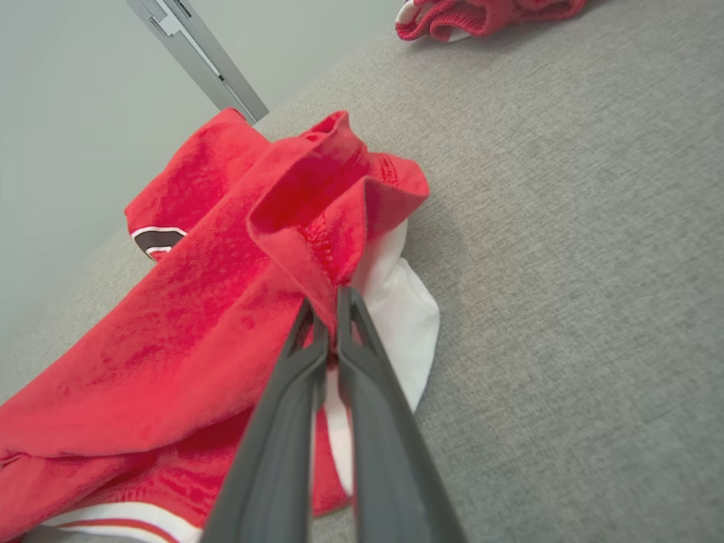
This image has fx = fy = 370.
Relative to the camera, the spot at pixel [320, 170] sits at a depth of 5.2 inches.
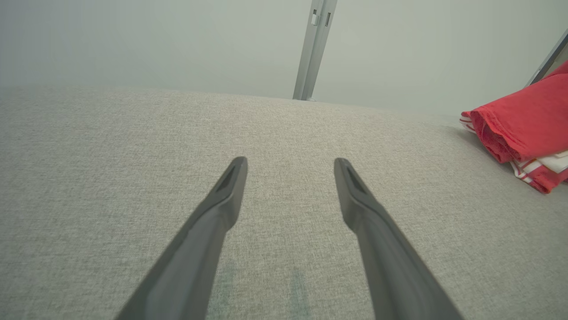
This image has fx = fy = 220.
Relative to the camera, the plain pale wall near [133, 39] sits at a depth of 21.3 inches.
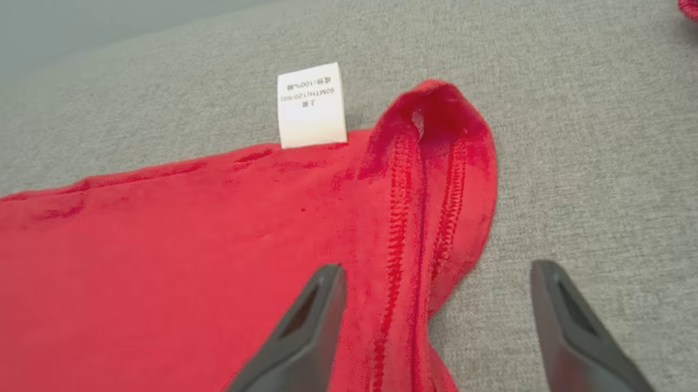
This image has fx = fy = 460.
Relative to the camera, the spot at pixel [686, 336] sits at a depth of 4.3 inches.
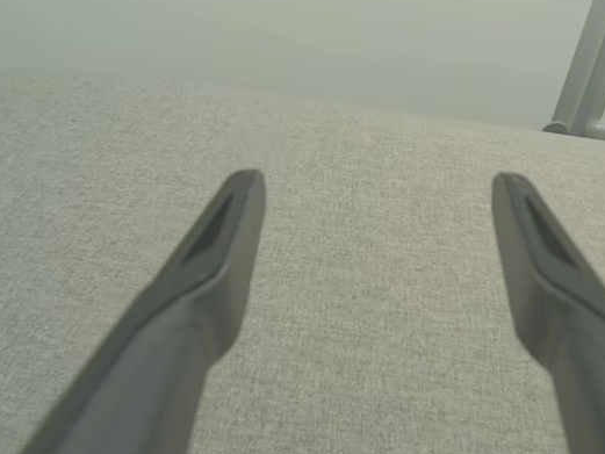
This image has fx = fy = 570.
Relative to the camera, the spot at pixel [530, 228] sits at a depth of 3.5 inches.
